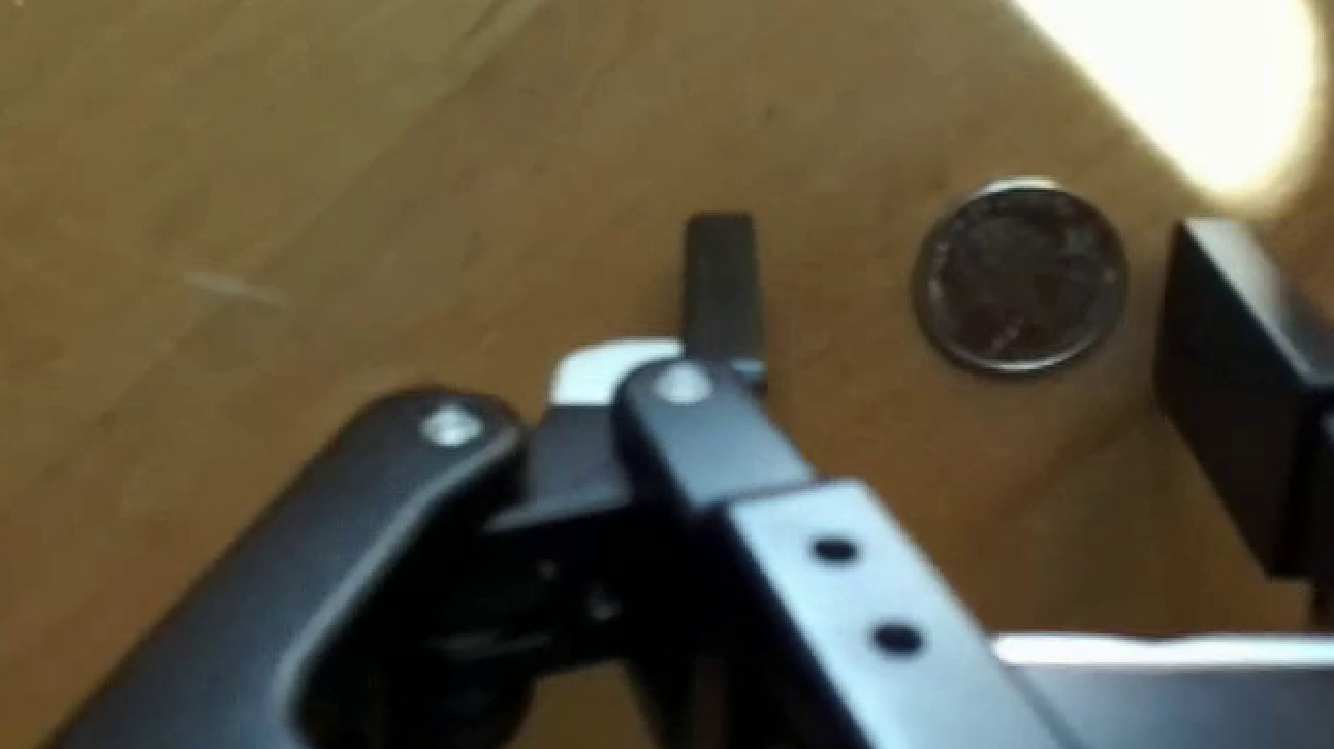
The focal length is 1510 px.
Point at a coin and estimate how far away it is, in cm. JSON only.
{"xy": [1023, 263], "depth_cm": 17.5}
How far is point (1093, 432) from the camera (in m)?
0.18
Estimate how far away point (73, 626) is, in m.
0.20
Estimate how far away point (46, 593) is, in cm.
19.6
